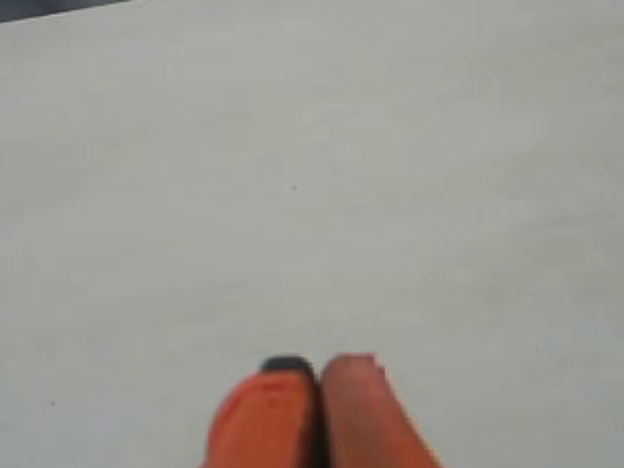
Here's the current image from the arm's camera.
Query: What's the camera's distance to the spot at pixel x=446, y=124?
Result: About 49.4 cm.
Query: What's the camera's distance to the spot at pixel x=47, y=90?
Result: About 57.6 cm.
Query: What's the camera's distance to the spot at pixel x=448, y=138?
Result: About 48.4 cm.
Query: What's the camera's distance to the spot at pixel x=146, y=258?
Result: About 43.8 cm.
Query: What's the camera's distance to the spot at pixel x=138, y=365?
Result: About 38.7 cm.
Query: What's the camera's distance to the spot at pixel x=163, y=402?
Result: About 37.0 cm.
